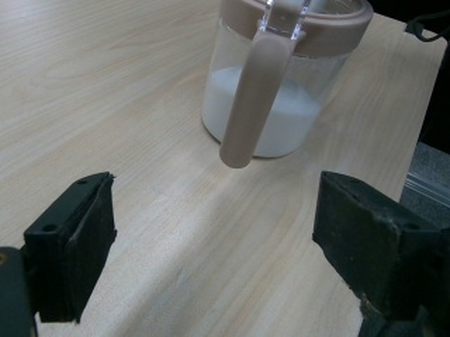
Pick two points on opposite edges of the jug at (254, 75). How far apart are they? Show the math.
Actual span ~ 7.2 cm
Edge pixels: (210, 68), (329, 89)
Span in pixels = sqrt((329 - 210)**2 + (89 - 68)**2) = 121 px
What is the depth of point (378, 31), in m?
0.405
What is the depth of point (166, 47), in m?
0.299
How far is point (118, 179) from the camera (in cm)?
18.2
